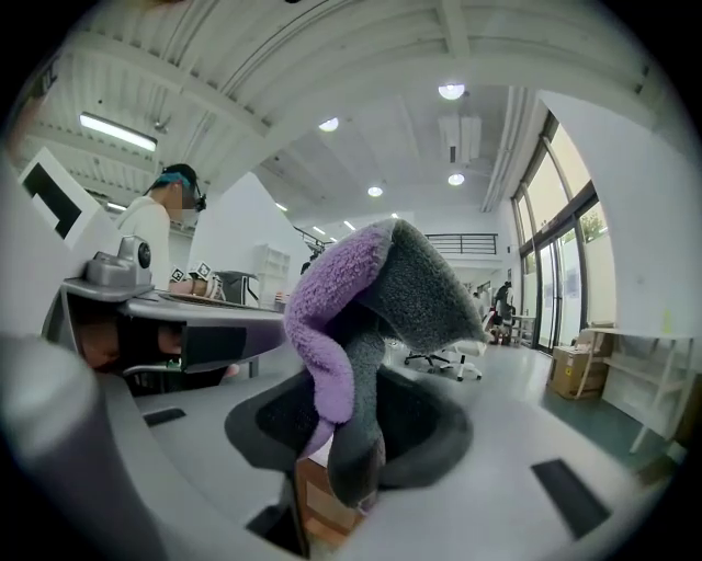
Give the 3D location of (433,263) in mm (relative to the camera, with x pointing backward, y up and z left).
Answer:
(-65, 9, -35)

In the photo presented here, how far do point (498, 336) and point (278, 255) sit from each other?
586.5cm

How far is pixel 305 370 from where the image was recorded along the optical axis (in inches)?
3.31

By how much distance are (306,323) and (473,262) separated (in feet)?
20.27

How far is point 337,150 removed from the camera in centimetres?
402.1

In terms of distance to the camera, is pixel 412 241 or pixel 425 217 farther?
pixel 425 217

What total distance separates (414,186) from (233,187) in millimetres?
5158

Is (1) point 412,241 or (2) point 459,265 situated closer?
(1) point 412,241

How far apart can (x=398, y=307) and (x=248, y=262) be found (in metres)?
3.93

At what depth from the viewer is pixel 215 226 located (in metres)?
2.49

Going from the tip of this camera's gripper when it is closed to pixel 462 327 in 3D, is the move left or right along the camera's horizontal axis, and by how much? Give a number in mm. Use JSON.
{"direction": "right", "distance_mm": 63}

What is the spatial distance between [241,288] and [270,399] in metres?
2.60

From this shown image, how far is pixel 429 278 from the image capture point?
67 mm

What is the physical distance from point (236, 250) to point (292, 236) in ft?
6.03

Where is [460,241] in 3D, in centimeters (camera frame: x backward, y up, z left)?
(-493.9, 147.2, -373.6)

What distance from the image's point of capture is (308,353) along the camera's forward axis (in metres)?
0.07

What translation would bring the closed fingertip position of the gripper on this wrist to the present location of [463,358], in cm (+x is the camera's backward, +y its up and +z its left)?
(-163.4, -87.9, -142.7)

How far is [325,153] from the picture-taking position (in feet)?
13.36

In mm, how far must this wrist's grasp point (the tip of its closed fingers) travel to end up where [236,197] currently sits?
4099

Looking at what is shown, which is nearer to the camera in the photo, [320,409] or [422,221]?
[320,409]

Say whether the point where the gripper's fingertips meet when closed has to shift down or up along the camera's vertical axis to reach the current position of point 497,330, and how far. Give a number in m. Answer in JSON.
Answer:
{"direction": "down", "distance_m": 1.063}

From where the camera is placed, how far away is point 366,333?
8.8 cm

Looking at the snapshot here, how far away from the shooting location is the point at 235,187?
2.79m

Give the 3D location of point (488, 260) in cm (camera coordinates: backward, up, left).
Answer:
(-438.5, 79.0, -444.5)

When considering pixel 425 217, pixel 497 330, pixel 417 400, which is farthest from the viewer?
pixel 425 217

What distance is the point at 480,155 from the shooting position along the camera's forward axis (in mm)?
2993

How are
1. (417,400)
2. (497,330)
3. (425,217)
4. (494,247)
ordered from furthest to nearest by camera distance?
(425,217)
(494,247)
(497,330)
(417,400)
